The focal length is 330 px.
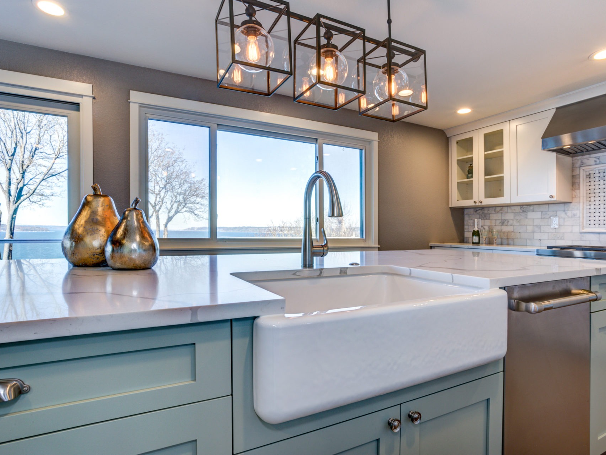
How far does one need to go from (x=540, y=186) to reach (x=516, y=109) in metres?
0.84

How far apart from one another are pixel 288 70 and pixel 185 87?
6.08 feet

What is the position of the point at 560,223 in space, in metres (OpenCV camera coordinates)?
(2.56, -0.04, 3.38)

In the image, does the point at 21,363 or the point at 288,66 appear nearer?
the point at 21,363

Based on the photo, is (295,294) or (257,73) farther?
(257,73)

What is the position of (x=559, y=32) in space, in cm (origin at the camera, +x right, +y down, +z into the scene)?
(163, -124, 216)

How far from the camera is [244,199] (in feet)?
10.1

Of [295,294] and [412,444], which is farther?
[295,294]

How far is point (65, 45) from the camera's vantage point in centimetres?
227

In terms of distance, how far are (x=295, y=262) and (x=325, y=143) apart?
236cm

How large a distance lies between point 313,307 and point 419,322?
0.48 m

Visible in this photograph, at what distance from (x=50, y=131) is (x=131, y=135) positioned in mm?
544

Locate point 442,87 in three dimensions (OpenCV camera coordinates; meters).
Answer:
(1.23, -1.24, 3.00)

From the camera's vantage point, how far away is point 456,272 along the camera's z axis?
106cm

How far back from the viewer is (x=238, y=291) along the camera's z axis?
0.69 meters

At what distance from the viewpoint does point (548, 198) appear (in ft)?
10.5

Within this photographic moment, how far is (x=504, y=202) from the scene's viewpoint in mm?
3592

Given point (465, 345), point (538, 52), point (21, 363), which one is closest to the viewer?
point (21, 363)

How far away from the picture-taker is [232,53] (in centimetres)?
112

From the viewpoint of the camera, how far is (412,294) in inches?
46.4

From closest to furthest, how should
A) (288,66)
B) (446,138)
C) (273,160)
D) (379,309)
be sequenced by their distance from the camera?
(379,309), (288,66), (273,160), (446,138)

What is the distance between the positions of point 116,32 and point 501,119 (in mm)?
3627

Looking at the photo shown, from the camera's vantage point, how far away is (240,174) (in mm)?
3073
